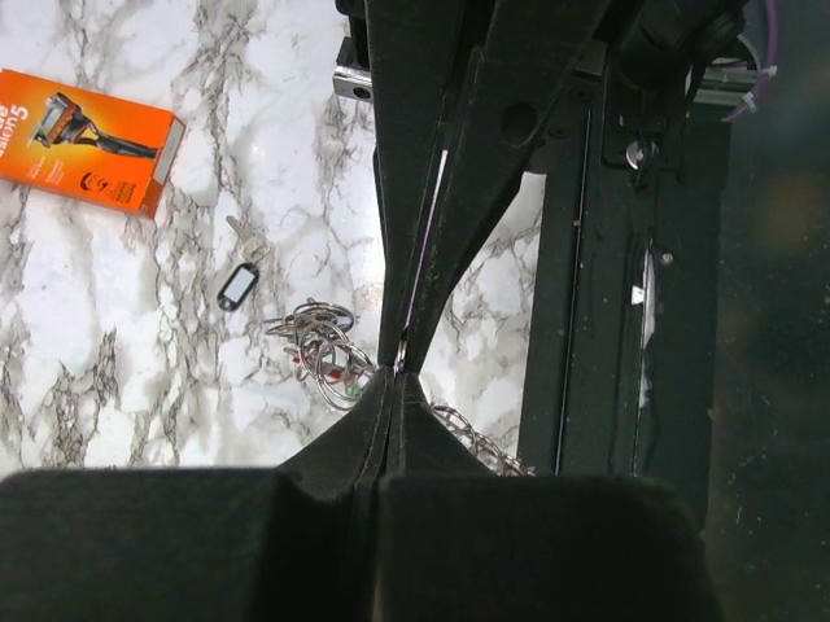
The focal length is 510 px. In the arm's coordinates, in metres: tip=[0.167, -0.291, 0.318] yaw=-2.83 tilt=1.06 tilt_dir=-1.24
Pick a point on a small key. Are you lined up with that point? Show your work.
Small key: pixel (254, 249)
Going straight down, the gripper lands at: (428, 401)
Gap right in the picture ≈ -0.159 m
Gap up in the picture ≈ 0.139 m
Picture right, in the arm's axes = (cos(yaw), sin(yaw)) = (cos(-2.83), sin(-2.83)) = (-0.952, -0.307)
Picture up, in the arm's axes = (-sin(yaw), cos(yaw)) = (0.307, -0.952)
Move = gap right × picture right + gap up × picture up = -0.159 × (-0.952, -0.307) + 0.139 × (0.307, -0.952) = (0.194, -0.084) m
Target = tip + move = (0.167, -0.291) + (0.194, -0.084) = (0.361, -0.375) m
Distance to move = √(0.194² + (-0.084)²) = 0.211 m
Lined up (within 0.02 m)? 0.211 ≥ 0.02, so no
